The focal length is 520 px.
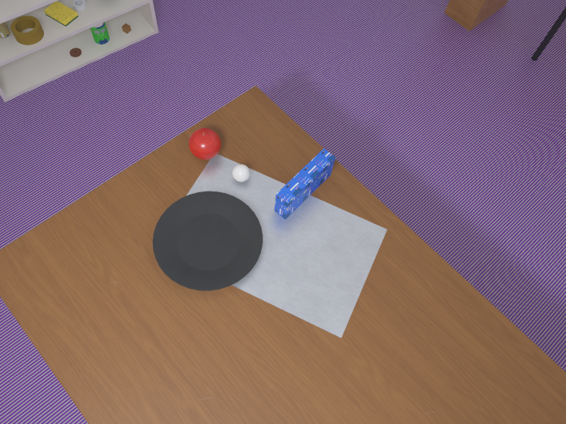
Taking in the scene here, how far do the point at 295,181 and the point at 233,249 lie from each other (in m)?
0.21

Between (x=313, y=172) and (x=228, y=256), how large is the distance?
0.900 feet

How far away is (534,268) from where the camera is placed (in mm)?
1978

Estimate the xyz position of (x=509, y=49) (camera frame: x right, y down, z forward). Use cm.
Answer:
(109.2, -78.4, 250.7)

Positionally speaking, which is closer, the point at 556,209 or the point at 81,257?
the point at 81,257

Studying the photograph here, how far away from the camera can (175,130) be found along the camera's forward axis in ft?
7.09

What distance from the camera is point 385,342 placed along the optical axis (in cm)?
111.9

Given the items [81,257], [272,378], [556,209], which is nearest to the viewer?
[272,378]

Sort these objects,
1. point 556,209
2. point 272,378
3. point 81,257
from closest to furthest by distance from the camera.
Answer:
point 272,378
point 81,257
point 556,209

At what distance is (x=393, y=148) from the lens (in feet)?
7.19

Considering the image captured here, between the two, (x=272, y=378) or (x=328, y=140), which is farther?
(x=328, y=140)

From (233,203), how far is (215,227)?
0.07 metres

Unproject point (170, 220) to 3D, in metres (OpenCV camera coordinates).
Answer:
(-0.262, 0.019, 1.203)

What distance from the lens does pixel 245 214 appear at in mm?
1221

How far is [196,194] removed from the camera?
4.043 ft

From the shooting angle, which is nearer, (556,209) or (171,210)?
(171,210)

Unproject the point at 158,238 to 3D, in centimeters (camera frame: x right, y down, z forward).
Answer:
(-28.2, 6.0, 117.7)

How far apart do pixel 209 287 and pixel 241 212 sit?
0.20m

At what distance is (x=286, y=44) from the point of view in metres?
2.43

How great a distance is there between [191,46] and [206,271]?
1.53 metres

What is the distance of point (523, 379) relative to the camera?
1102 millimetres

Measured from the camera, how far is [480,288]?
1.93 meters

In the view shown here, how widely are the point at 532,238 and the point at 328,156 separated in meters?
1.21
